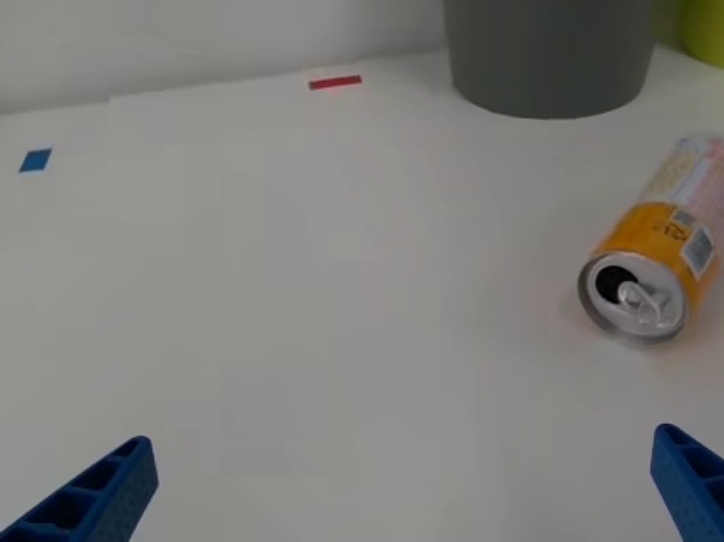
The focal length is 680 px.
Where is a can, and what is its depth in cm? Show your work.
Pixel: (661, 261)
Edges: (631, 210), (720, 269)
Span in the image = √((720 − 631)² + (269 − 210)²) = 107 px
Actual span ≈ 4.8 cm
Depth = focal length × actual span / span in the image = 680 × 4.8 / 107 = 30.5 cm
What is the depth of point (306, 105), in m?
0.558
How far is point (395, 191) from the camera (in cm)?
44.2
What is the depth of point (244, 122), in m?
0.539
